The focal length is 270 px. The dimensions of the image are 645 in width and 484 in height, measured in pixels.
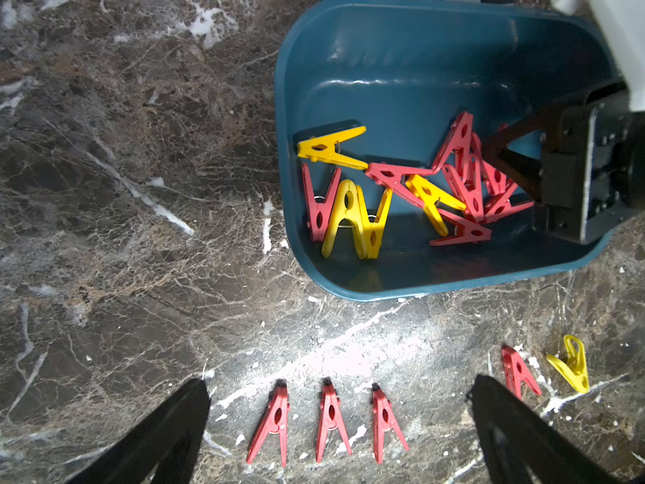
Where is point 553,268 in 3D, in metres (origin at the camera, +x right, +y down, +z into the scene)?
(0.162, 0.017, 0.182)

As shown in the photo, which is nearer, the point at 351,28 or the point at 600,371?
the point at 351,28

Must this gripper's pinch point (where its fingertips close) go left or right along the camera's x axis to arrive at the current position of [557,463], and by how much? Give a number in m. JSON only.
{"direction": "right", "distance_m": 0.047}

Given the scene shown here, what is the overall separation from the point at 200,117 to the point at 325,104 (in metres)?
0.094

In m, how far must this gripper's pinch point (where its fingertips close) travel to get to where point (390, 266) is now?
0.128

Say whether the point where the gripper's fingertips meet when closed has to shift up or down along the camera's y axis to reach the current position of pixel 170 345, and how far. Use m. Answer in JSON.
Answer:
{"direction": "down", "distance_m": 0.023}

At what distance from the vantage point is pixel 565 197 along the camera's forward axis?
0.134m

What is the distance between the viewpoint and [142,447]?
0.069m

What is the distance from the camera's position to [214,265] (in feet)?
0.693

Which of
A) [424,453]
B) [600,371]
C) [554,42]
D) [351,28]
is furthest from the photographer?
[600,371]

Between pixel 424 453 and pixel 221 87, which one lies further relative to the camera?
pixel 424 453

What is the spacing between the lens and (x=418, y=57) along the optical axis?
0.200 meters

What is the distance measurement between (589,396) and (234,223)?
1.307ft

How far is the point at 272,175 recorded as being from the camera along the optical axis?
0.213 m

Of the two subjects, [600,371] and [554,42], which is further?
[600,371]

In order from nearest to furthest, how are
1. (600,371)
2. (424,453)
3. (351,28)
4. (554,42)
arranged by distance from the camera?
(351,28) → (554,42) → (424,453) → (600,371)

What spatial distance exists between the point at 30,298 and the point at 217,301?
11.9 cm

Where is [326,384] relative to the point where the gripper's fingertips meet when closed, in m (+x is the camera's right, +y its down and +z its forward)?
(-0.001, 0.064, 0.135)

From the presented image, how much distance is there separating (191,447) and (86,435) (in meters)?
0.186

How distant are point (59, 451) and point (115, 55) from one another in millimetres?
262

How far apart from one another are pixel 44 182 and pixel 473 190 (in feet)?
1.039

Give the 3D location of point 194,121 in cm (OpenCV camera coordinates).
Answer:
(-9.3, -8.3, 20.2)

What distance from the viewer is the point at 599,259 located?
27.1 cm

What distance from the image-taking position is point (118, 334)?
0.671 ft

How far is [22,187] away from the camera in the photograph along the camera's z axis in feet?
0.620

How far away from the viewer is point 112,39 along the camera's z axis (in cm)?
19.0

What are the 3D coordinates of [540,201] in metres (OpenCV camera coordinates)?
(0.127, -0.022, 0.151)
